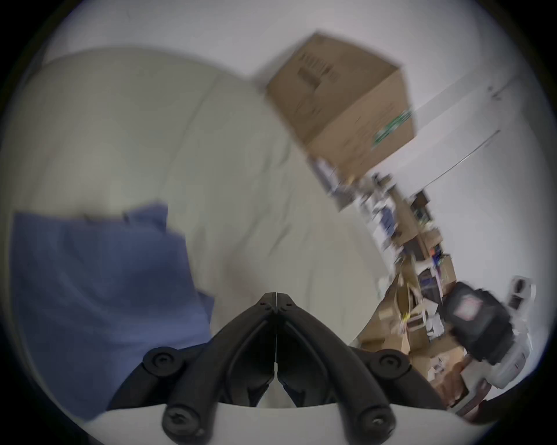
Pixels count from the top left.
From the lens, the spot at pixel [340, 316] is about 30.8 centimeters away.
As for the spot at pixel [205, 281] and the spot at pixel [388, 101], the farther away is the spot at pixel [388, 101].
The camera is separated from the spot at pixel [278, 124] by 55.3 centimeters.
The camera's distance to the spot at pixel [248, 146] comes out to 33.7 centimeters.
The distance of the spot at pixel [205, 281] from the spot at pixel [340, 316] is about 29.5 centimeters.
The vector from the spot at pixel [278, 124] to the spot at pixel [229, 198] has a length of 46.8 centimeters.
The spot at pixel [229, 198] is at a depth of 23.9 centimeters.
